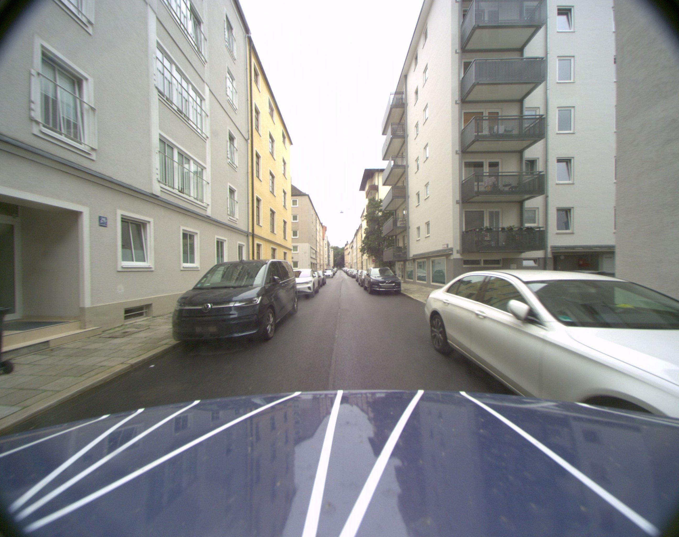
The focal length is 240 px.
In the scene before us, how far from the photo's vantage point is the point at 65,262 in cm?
534

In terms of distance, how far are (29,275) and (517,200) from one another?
60.4 ft

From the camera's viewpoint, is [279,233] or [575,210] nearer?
[575,210]

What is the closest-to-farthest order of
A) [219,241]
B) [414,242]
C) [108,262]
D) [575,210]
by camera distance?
[108,262] < [219,241] < [575,210] < [414,242]

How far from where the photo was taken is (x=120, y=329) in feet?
20.4

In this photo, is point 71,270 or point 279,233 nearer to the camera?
point 71,270

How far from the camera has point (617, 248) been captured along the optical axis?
5.20 m

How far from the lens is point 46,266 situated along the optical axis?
17.5 ft

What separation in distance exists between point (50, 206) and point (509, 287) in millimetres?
8251

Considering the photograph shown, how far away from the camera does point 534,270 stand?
13188mm

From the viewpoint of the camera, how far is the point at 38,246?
5.32 m

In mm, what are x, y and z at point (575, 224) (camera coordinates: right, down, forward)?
(12970, -2595, 13184)

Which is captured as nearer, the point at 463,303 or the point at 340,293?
the point at 463,303

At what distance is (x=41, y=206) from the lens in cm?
461

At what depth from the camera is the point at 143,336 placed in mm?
6001

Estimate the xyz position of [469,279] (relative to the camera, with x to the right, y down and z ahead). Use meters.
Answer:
(7.14, 0.45, 13.22)

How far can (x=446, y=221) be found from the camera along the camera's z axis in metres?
14.0

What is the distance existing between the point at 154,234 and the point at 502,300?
9152mm

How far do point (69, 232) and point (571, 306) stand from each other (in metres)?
9.03

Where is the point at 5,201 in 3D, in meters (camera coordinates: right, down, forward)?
(-5.77, -1.19, 4.11)

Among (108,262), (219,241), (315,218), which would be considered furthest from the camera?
(315,218)

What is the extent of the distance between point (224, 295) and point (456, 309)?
4458 mm

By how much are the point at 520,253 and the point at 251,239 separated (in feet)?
52.1
